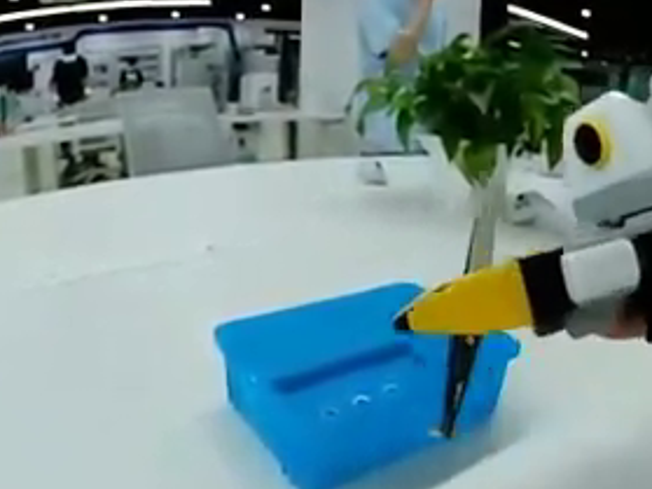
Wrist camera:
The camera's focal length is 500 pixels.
Can you tell how far the point at (x=328, y=71) is from the camera? 337 cm
Give me the depth of the point at (x=639, y=176). 20 cm
Of the point at (x=419, y=424) and the container near (x=363, y=375), which has the smaller depth? The point at (x=419, y=424)
Tell me how far into the scene the point at (x=648, y=333) sits, measured from the camera. 22 cm
How far away does the point at (x=66, y=256) sit from the point where this was shot? 59 cm
the depth at the point at (x=281, y=270)? 55 cm
Range to the point at (x=209, y=43)? 481 cm
